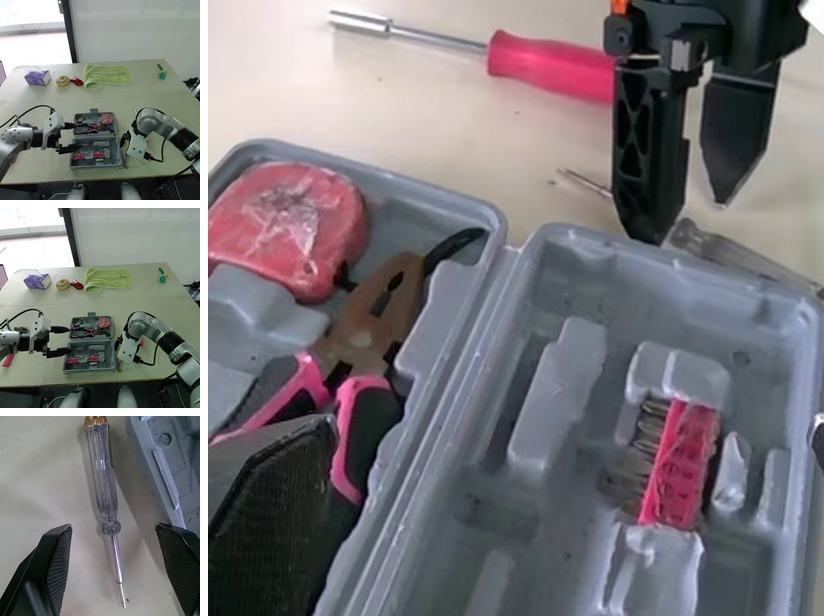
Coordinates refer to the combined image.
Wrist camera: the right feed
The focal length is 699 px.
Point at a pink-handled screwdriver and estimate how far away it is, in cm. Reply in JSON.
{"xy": [529, 52], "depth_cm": 34.9}
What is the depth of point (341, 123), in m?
0.334
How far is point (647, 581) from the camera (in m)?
0.206
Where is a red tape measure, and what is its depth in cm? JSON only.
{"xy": [283, 218], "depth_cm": 26.5}
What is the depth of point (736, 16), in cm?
21.7
